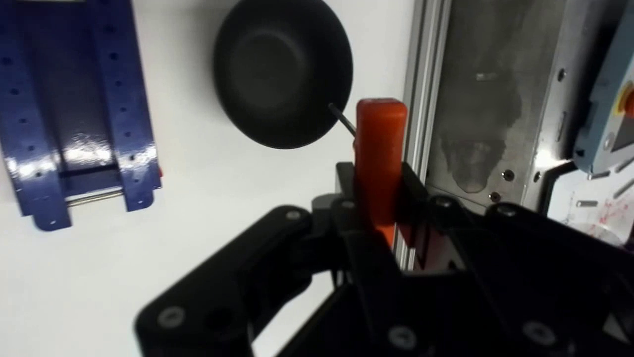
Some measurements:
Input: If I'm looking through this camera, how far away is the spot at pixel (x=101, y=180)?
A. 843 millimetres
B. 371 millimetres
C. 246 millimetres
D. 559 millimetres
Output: B
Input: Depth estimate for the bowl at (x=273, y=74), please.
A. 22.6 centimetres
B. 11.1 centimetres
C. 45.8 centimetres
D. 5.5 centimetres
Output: C
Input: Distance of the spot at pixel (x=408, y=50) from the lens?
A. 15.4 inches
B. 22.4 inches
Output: B
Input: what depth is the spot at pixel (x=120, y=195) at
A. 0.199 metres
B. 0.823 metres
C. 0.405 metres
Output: C
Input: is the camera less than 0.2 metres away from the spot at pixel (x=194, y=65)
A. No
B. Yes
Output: A
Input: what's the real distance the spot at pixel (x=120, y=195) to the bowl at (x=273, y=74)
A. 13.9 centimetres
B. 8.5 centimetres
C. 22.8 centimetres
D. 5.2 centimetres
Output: C
